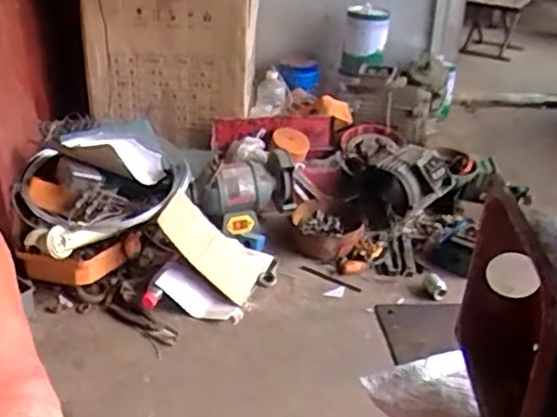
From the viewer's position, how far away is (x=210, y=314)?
149.5 centimetres

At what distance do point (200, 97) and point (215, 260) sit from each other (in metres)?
0.61

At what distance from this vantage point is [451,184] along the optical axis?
1.80m

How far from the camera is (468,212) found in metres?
1.78

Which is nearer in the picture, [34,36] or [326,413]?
[326,413]

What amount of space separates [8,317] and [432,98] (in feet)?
6.96

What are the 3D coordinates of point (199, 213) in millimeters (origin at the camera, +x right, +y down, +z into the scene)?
(-202, 12, 1617)

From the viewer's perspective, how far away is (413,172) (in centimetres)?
177.5

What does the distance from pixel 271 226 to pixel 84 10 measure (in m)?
0.84

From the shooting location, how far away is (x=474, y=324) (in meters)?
0.38

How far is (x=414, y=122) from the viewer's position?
206.0 cm

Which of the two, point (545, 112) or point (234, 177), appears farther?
point (545, 112)

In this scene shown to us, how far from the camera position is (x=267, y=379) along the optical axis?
4.439 feet

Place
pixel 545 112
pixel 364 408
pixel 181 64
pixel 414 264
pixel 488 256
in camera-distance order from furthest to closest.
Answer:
pixel 545 112, pixel 181 64, pixel 414 264, pixel 364 408, pixel 488 256

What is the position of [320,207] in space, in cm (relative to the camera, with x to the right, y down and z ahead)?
(11.8, -0.4, 180.9)

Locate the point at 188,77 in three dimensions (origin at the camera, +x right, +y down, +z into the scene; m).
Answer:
(-0.277, -0.405, 1.944)

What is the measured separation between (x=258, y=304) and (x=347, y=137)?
75.6 cm

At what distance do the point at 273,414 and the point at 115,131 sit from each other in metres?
0.95

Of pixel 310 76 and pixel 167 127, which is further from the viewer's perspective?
pixel 310 76

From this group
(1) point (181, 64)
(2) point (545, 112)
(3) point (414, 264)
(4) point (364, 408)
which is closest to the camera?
(4) point (364, 408)

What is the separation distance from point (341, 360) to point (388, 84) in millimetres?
1141

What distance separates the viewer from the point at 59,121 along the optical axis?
6.194 ft

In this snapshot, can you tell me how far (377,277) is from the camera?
1.58 metres
